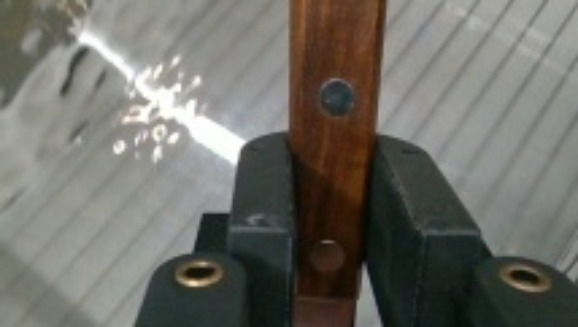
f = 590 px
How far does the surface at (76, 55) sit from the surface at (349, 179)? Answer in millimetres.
110 mm
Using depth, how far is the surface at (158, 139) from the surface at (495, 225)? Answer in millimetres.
114 mm
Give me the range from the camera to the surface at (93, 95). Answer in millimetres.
186 mm
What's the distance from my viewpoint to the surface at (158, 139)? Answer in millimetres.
196 mm
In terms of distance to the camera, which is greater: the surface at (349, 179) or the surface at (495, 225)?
The surface at (495, 225)
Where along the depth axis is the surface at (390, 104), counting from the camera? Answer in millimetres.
204 mm
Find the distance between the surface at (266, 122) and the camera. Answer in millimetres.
199 mm
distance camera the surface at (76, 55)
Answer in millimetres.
165 mm
